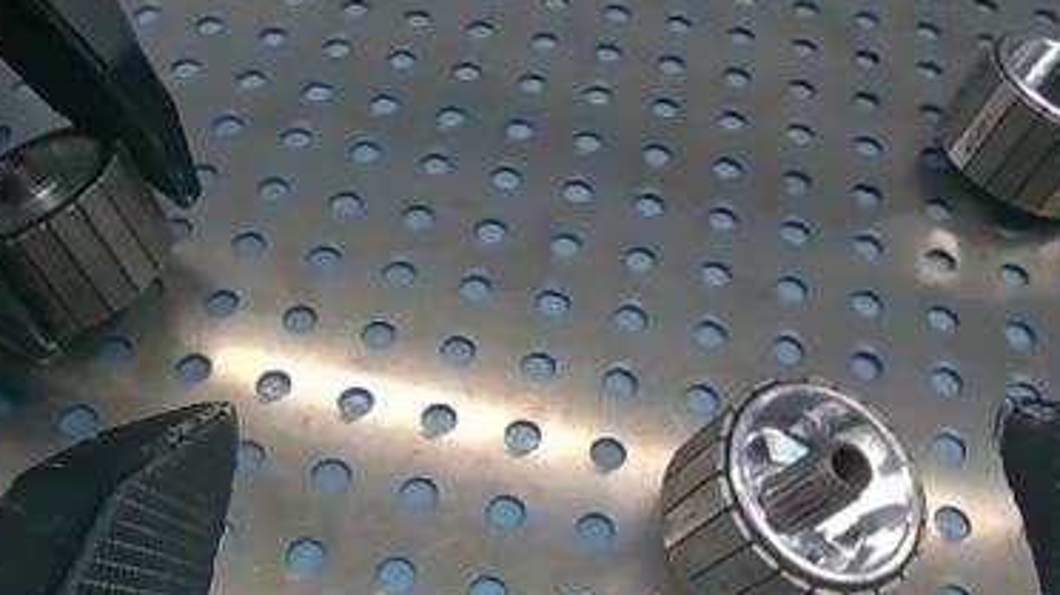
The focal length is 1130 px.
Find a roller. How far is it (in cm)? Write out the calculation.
Location: (790, 502)
Edge pixels: (684, 591), (893, 434)
Size in pixels = √((893 − 684)² + (591 − 434)²) = 261 px
Actual size ≈ 4.3 cm
Depth = focal length × actual size / size in pixels = 1130 × 4.3 / 261 = 18.6 cm
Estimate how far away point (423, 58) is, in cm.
27.3
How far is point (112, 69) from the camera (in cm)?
20.3
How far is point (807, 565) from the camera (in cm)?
16.9
